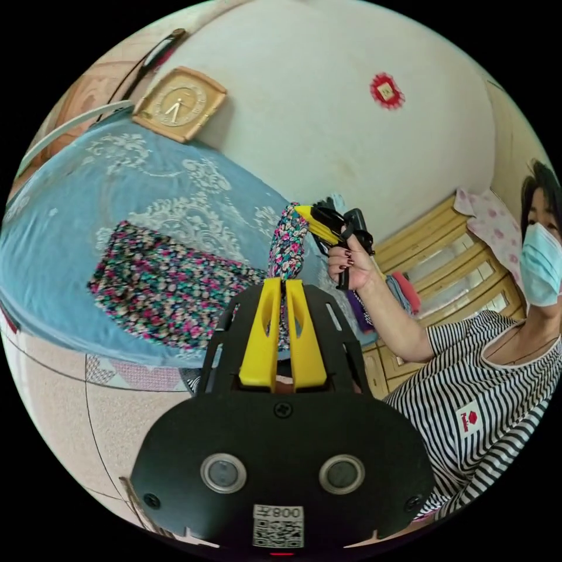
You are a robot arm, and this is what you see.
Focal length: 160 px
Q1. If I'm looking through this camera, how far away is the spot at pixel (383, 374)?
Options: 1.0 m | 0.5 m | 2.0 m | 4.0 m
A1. 2.0 m

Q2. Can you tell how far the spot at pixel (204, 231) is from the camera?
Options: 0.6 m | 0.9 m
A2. 0.6 m

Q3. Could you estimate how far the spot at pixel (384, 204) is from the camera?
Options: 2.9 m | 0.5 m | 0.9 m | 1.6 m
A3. 1.6 m

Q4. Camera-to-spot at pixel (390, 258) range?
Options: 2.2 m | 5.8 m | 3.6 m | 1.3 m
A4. 2.2 m

